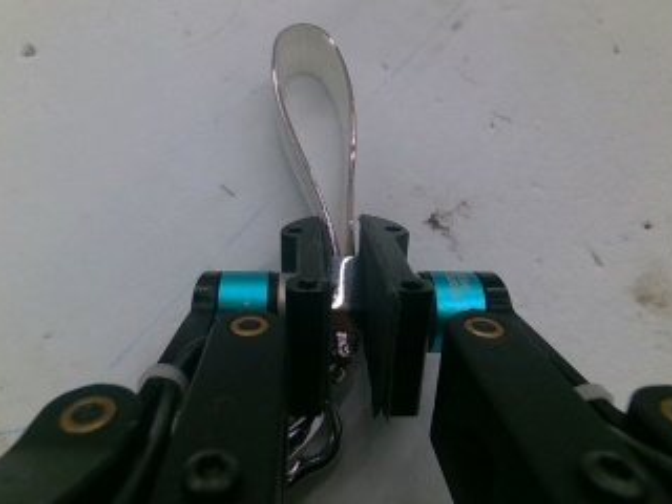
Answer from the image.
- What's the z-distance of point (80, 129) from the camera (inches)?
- approximately 5.5 inches
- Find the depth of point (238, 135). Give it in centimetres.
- approximately 13.6 centimetres
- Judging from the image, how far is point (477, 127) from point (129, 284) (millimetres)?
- approximately 107 millimetres
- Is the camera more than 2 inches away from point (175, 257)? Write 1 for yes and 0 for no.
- 1
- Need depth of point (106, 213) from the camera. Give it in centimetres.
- approximately 12.5 centimetres
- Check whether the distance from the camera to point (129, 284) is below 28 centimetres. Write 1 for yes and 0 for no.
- 1
